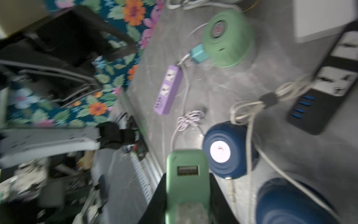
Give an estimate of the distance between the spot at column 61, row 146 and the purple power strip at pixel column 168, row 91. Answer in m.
~0.340 metres
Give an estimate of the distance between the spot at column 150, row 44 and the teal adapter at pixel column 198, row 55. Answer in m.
~0.346 metres
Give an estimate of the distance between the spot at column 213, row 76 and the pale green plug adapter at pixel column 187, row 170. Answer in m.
~0.305 metres
